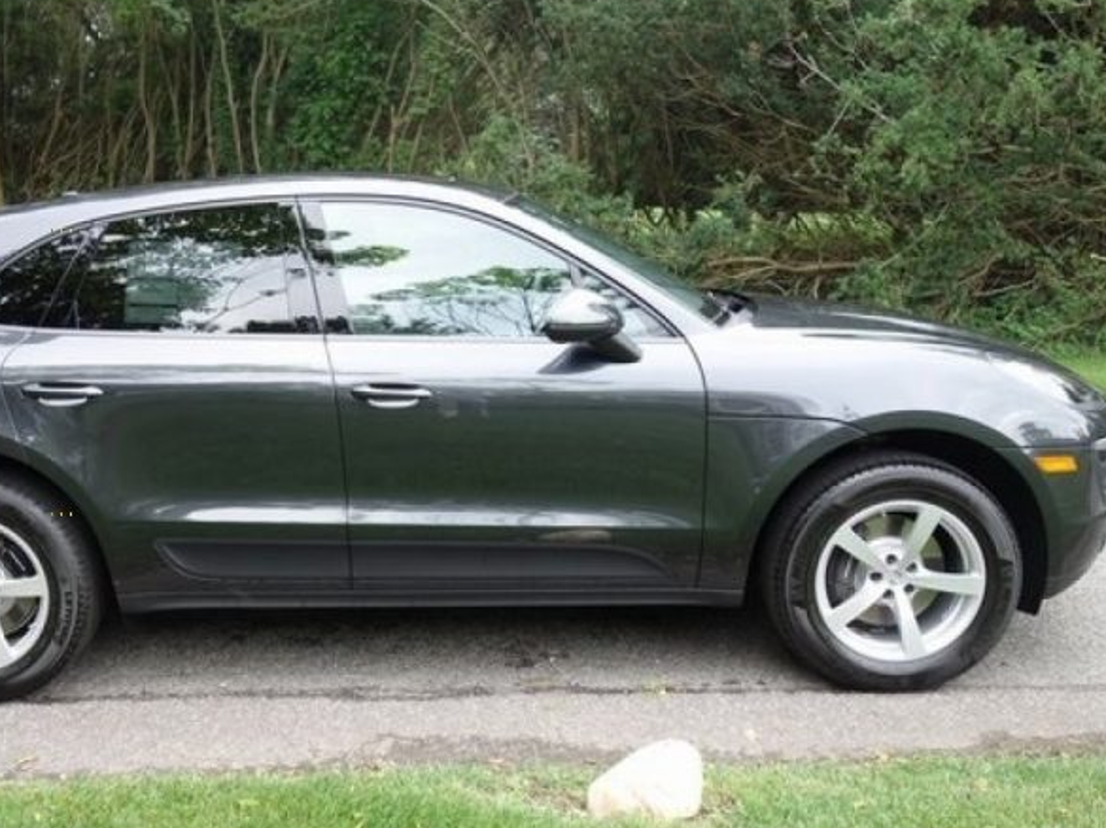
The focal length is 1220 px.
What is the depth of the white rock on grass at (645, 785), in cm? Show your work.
Opposite edges: (586, 790), (704, 790)
Actual size ≈ 30.4 cm
Apparent size = 704 − 586 = 118 px
Depth = focal length × actual size / apparent size = 1220 × 30.4 / 118 = 314.3 cm
